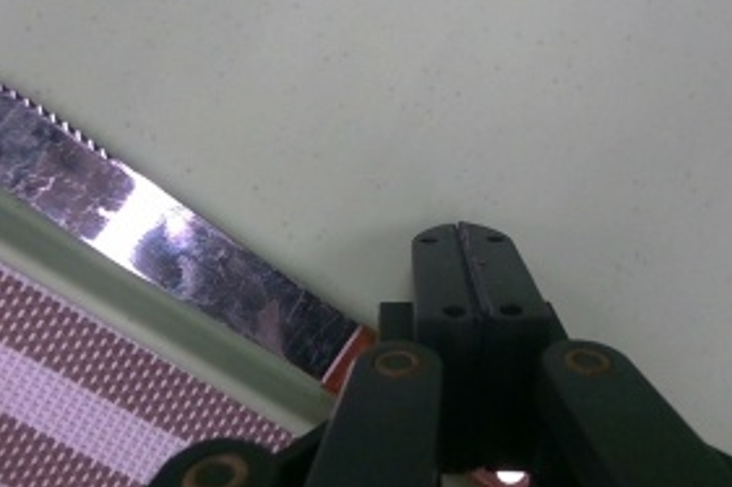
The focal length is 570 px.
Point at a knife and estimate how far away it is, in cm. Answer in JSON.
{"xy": [123, 196], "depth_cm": 10.7}
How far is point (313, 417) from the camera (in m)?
0.092
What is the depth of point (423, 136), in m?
0.115
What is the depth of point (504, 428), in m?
0.079
